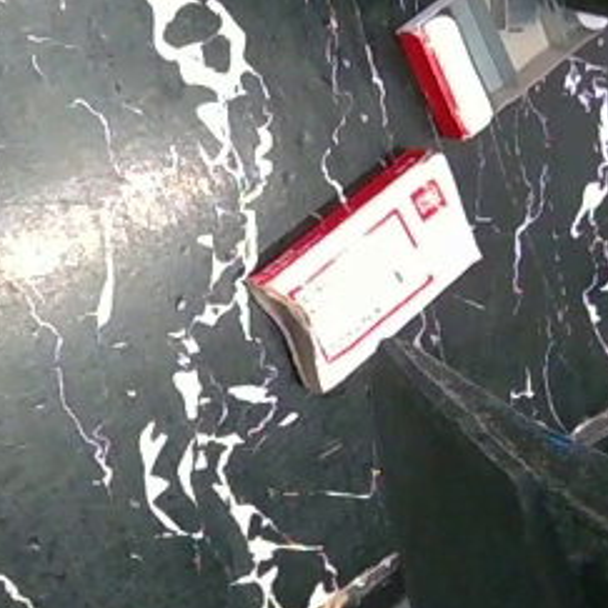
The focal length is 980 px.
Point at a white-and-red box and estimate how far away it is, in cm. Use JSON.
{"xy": [389, 248], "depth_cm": 28.3}
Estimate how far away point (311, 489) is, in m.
0.30
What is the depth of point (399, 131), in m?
0.29
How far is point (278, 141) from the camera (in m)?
0.28
